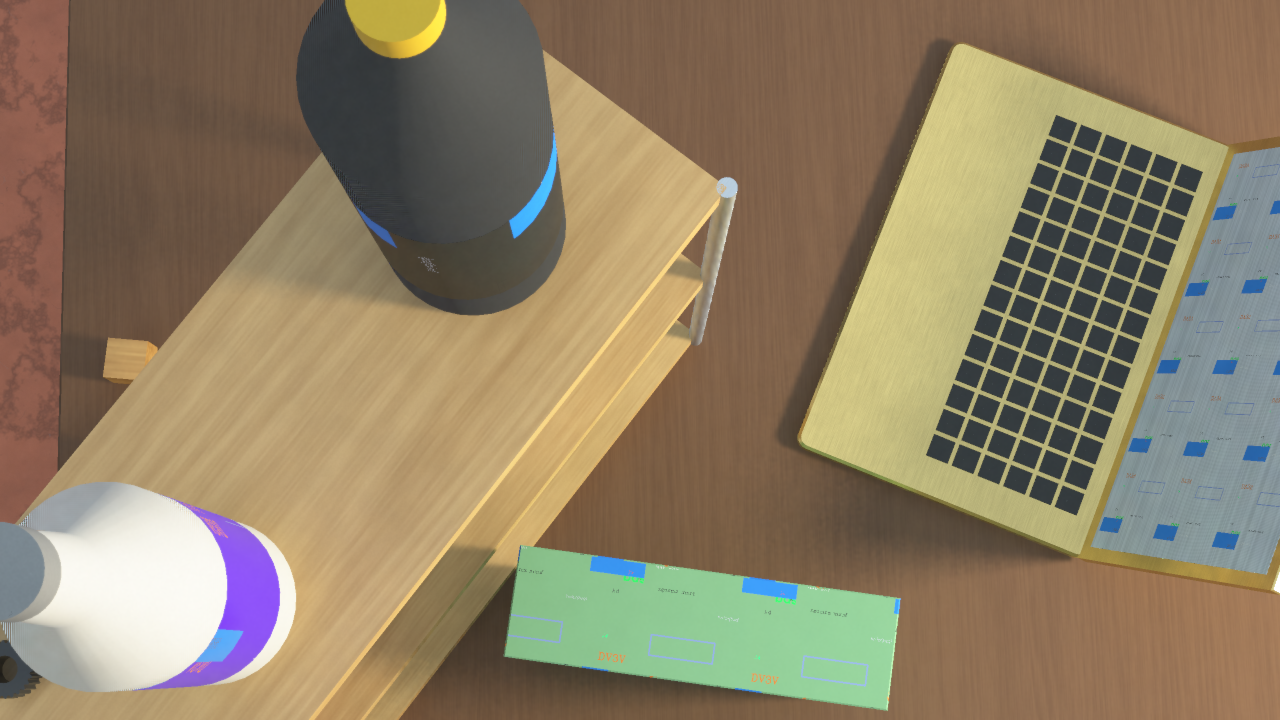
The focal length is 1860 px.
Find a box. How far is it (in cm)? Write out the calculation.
Pixel: (702, 627)
Edges: (512, 600), (893, 654)
Span in pixels = sqrt((893 - 512)^2 + (654 - 600)^2) = 385 px
Physical span ≈ 20.7 cm
Depth = focal length * physical span / span in pixels = 1860 * 20.7 / 385 = 100.0 cm
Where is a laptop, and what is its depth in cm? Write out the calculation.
Pixel: (1072, 330)
Edges: (1031, 540), (1156, 117)
Span in pixels = sqrt((1156 - 1031)^2 + (540 - 117)^2) = 441 px
Physical span ≈ 31.6 cm
Depth = focal length * physical span / span in pixels = 1860 * 31.6 / 441 = 133.3 cm
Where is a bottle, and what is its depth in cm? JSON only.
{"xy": [441, 142], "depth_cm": 63.3}
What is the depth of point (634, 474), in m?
1.298
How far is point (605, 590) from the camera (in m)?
1.004
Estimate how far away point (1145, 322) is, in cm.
130.5
